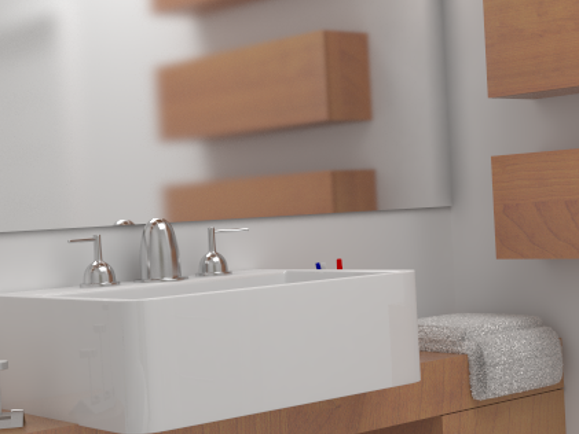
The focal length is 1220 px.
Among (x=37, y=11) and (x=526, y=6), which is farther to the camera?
(x=526, y=6)

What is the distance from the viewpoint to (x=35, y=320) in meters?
2.24

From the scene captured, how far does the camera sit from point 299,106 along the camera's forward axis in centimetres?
289

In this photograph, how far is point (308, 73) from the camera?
9.54 feet

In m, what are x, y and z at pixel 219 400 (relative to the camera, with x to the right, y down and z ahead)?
(-0.12, 0.31, 2.08)

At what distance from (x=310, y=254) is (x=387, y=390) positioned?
0.47 meters

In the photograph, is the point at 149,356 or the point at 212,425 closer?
the point at 149,356

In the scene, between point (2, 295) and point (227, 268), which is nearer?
point (2, 295)

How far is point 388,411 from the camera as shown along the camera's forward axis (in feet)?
8.41

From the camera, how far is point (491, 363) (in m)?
2.70

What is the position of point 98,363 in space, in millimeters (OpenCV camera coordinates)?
(-315, 244, 2067)

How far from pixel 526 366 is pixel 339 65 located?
0.85 metres

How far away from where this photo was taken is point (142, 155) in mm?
2629

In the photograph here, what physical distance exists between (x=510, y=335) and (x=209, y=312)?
3.18ft

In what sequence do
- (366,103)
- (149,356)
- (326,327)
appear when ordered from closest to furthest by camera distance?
(149,356)
(326,327)
(366,103)

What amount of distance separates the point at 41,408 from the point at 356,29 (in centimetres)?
127

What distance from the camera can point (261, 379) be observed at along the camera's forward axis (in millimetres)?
2135

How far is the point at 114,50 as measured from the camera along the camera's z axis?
2.60m

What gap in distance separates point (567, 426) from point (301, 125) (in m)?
0.97

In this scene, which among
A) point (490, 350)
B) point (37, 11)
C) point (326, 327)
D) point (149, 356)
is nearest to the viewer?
point (149, 356)

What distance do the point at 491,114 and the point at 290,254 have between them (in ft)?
2.11

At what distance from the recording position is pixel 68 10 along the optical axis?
2537mm

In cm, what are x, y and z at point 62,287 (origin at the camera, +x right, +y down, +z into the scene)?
(-45, 14, 252)
